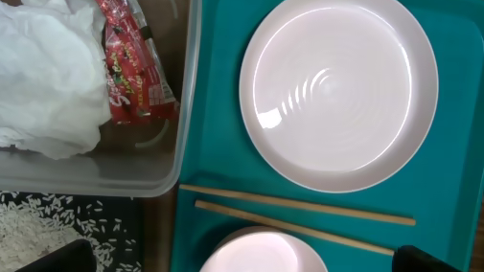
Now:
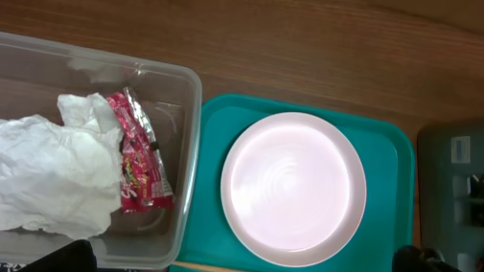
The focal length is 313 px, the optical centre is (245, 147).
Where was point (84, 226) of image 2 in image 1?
[67, 142]
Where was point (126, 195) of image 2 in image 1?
[117, 103]
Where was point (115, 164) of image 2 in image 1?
[96, 60]
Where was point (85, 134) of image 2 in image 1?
[50, 17]
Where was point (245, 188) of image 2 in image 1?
[272, 93]
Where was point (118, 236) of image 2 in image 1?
[112, 154]
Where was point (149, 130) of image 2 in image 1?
[137, 11]
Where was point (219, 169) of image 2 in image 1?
[237, 68]
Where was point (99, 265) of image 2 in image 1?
[70, 191]
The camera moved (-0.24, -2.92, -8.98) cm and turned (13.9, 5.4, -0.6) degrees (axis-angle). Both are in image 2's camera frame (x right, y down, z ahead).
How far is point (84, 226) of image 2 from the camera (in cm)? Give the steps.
Same point in image 1: (67, 142)
Lens distortion: small
Without the rotation = (67, 142) rotated by (-13.9, -5.4, 0.6) degrees = (20, 219)
Parallax in x = 20 - 84 = -64 px
Pixels from centre = 20 - 245 = -225 px
Depth = (focal length · move right - pixels from centre · move ahead) / parallax = (313 · (-0.24) - (-225) · (-8.98)) / (-64) = (-75.12 - 2020.5) / (-64) = -2095.62 / (-64) = 32.7 cm
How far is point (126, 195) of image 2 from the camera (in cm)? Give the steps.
Same point in image 1: (117, 103)
Lens distortion: small
Without the rotation = (117, 103) rotated by (-13.9, -5.4, 0.6) degrees = (82, 178)
Parallax in x = 82 - 126 = -44 px
Pixels from centre = 82 - 245 = -163 px
Depth = (focal length · move right - pixels from centre · move ahead) / parallax = (313 · (-0.24) - (-163) · (-8.98)) / (-44) = (-75.12 - 1463.74) / (-44) = -1538.86 / (-44) = 35.0 cm
